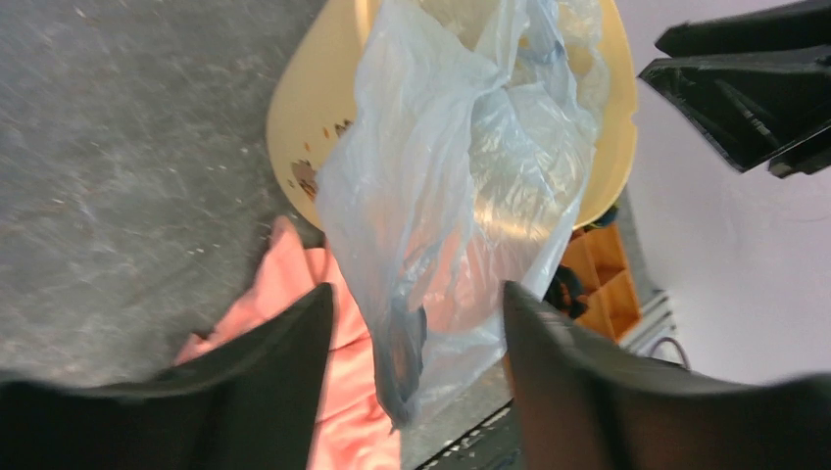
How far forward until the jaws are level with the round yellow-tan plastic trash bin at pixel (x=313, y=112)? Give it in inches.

6.5 inches ahead.

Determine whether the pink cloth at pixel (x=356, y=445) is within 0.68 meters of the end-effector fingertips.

Yes

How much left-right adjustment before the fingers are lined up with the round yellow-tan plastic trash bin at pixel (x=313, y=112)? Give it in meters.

0.071 meters left, more or less.

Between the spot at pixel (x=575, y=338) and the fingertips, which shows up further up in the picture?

The fingertips are further up in the picture.

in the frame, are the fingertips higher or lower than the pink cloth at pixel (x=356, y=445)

The fingertips are higher in the frame.

